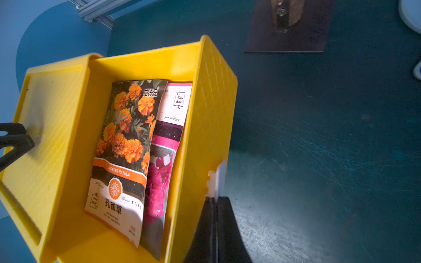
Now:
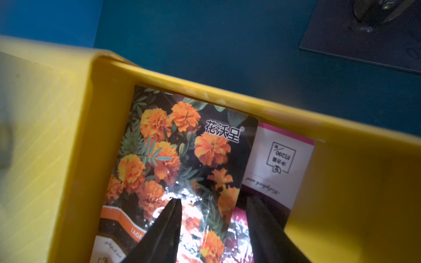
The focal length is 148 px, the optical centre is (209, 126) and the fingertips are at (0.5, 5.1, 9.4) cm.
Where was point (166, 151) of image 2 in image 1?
[125, 113]
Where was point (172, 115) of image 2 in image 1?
[128, 93]
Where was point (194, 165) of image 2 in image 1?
[138, 116]
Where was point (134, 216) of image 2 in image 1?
[109, 158]
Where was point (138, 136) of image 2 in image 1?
[113, 110]
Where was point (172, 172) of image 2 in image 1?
[127, 124]
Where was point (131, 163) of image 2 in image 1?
[110, 128]
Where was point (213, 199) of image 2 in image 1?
[148, 134]
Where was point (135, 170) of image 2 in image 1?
[111, 131]
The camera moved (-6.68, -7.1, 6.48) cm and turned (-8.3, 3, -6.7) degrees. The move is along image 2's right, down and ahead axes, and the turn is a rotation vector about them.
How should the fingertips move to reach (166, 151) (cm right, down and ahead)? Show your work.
Match in image 1: (125, 113)
Lens distortion: small
With the camera's turn undone = (125, 113) rotated by (8.3, -3, 6.7) degrees = (115, 79)
Disparity in y = 79 - 151 = -72 px
Pixels from centre = 79 - 126 = -47 px
Depth = (focal length · move down - pixels from centre · move ahead) / disparity = (148 · (-7.1) - (-47) · 6.48) / (-72) = (-1050.8 - (-304.56)) / (-72) = -746.24 / (-72) = 10.4 cm
Right of the camera = (x - centre x) · depth / focal length = (166 - 209) · 10.4 / 148 = -3.0 cm
Down from the camera = (y - centre y) · depth / focal length = (151 - 126) · 10.4 / 148 = 1.8 cm
Offset = (right, down, depth) - fingertips = (-3.0, 1.8, 10.4) - (0.5, 5.1, 9.4) = (-3.5, -3.3, 1.0) cm
Is that point where the fingertips would close? no
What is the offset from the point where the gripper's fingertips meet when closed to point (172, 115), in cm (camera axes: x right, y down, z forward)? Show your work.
Match in image 1: (128, 93)
Lens distortion: small
With the camera's turn undone = (128, 93) rotated by (8.3, -3, 6.7) degrees = (119, 57)
Disparity in y = 57 - 115 = -58 px
Pixels from centre = 57 - 126 = -69 px
Depth = (focal length · move down - pixels from centre · move ahead) / disparity = (148 · (-7.1) - (-69) · 6.48) / (-58) = (-1050.8 - (-447.12)) / (-58) = -603.68 / (-58) = 10.4 cm
Right of the camera = (x - centre x) · depth / focal length = (172 - 209) · 10.4 / 148 = -2.6 cm
Down from the camera = (y - centre y) · depth / focal length = (115 - 126) · 10.4 / 148 = -0.8 cm
Offset = (right, down, depth) - fingertips = (-2.6, -0.8, 10.4) - (0.5, 5.1, 9.4) = (-3.1, -5.9, 1.0) cm
Is that point where the fingertips would close? no
